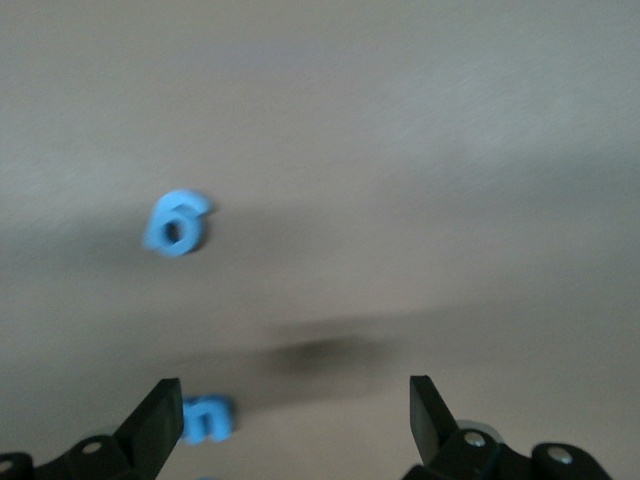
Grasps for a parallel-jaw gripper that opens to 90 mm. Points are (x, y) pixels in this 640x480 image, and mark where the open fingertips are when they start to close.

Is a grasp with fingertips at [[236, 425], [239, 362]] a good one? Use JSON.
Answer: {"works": false, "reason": "slips"}

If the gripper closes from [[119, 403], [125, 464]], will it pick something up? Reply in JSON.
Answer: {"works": false, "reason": "misses"}

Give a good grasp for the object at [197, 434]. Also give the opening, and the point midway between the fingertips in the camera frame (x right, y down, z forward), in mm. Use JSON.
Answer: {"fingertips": [[168, 460], [253, 373]], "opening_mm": 73, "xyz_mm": [-62, 98, 214]}

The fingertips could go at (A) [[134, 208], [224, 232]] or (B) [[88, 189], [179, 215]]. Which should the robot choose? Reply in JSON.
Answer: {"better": "A", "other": "finger_hits_object"}

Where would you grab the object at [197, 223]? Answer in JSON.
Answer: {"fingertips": [[133, 210], [224, 231]]}

